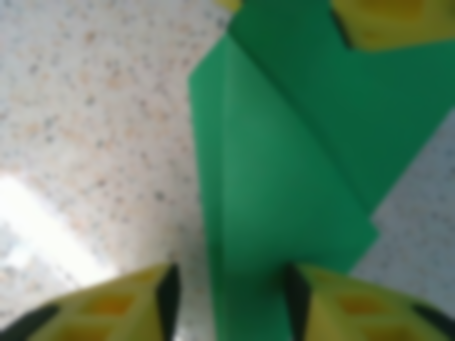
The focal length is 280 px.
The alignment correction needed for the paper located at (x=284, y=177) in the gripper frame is 1.8 centimetres to the right and 2.8 centimetres up.
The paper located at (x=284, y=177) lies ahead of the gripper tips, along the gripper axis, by 1.8 centimetres.
